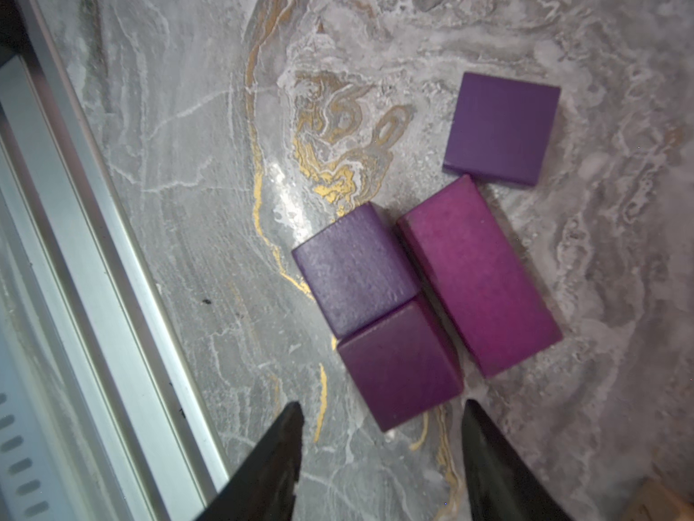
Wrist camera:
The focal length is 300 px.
Prompt: How far is the metal rail seen at x=63, y=262 from my fingertips? Reply in plain English.
Response: Roughly 16.8 centimetres.

